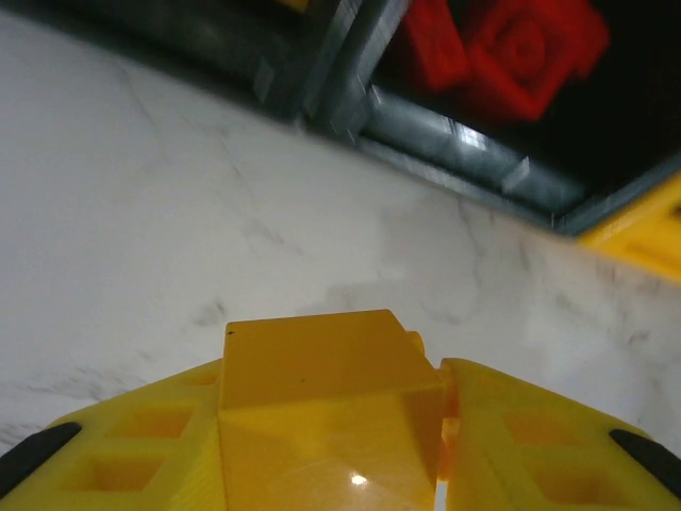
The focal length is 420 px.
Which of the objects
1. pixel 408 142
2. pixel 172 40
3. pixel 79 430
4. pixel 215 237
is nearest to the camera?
pixel 79 430

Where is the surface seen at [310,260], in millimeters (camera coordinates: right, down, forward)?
(-12, 3, 173)

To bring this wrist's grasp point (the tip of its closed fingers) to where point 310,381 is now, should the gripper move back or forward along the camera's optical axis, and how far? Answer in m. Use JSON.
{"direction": "back", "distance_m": 0.022}

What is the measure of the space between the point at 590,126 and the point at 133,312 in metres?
0.20

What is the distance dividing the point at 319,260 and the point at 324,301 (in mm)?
18

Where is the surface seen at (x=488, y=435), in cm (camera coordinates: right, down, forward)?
(2.2, 2.7, 6.2)

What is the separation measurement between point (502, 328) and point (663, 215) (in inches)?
3.20

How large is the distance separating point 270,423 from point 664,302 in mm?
250

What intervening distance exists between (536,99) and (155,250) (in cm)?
14.8

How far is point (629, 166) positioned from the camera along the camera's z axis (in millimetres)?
149

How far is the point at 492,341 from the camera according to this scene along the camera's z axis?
7.92 inches

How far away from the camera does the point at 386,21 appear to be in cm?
10.2

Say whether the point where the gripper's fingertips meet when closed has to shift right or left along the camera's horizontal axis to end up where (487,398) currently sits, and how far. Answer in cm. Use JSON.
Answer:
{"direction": "right", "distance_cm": 2.5}

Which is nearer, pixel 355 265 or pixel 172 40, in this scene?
pixel 172 40

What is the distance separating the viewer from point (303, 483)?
0.07m

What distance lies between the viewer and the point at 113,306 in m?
0.15

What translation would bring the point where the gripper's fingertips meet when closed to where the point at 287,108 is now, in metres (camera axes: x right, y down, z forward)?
(-0.016, -0.074, 0.030)

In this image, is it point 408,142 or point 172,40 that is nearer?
point 172,40

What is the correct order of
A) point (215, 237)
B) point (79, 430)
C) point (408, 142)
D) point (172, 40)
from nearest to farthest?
point (79, 430)
point (172, 40)
point (408, 142)
point (215, 237)

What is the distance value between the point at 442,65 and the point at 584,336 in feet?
0.54

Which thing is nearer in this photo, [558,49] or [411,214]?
[558,49]

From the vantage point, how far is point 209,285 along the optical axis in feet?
0.54

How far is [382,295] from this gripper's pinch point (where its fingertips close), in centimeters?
9.1

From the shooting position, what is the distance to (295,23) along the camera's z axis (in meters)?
0.12

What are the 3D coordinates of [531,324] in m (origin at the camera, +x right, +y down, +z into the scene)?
(0.096, 0.035, 0.206)

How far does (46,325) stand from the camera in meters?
0.15

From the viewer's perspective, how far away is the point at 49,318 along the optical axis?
0.15 metres
